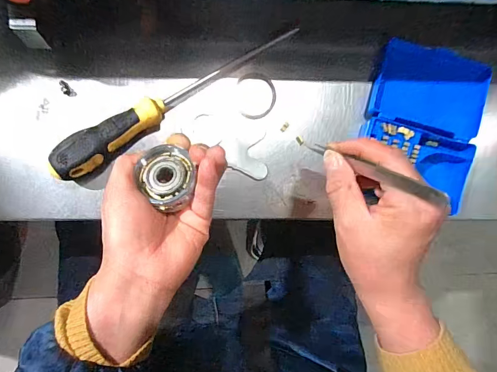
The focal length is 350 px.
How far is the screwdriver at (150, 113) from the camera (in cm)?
30.5
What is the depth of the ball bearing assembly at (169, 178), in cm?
25.6
